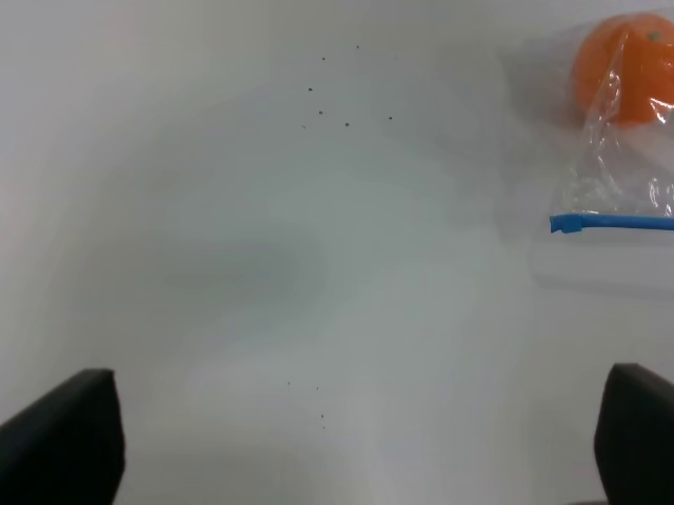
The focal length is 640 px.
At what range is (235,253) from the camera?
41.9 cm

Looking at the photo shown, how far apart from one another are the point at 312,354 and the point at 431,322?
72 millimetres

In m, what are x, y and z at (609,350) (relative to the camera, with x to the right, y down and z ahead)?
(0.151, 0.057, 0.357)

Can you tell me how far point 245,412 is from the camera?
354mm

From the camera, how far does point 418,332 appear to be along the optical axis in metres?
0.374

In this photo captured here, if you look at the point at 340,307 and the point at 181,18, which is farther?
the point at 181,18

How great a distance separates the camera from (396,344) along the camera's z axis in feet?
1.215

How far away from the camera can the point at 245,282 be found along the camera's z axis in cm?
40.6

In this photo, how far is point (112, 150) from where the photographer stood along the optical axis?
47.1 cm

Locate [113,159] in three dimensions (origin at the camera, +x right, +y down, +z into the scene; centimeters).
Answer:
(-16.2, -6.4, 46.7)

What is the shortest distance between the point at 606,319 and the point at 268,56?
12.65 inches

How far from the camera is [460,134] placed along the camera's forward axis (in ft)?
1.524

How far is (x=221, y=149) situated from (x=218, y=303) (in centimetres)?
12.6

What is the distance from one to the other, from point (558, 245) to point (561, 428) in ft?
0.395

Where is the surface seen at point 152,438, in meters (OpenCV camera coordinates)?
(-0.100, 0.103, 0.350)

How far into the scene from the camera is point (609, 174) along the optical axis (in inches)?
17.08

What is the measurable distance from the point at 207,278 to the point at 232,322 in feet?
0.125

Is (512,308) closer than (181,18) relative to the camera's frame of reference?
Yes

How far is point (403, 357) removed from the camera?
1.199 feet

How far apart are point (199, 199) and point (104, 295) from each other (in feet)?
0.294
